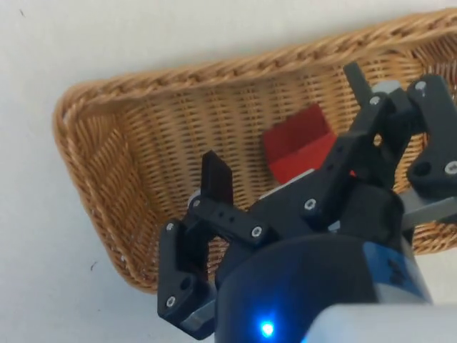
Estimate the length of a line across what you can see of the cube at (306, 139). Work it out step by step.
Real size ≈ 5.1 cm
Edge pixels: (267, 162), (329, 127)
Apparent size = √((329 - 267)² + (162 - 127)²) = 71 px
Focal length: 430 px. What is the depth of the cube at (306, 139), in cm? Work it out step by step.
Distance = focal length × real size / apparent size = 430 × 5.1 / 71 = 30.9 cm
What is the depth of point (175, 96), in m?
0.331
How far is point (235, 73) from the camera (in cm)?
27.6
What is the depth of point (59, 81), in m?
0.331
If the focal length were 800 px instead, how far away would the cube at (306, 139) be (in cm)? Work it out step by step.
Distance = focal length × real size / apparent size = 800 × 5.1 / 71 = 57.5 cm
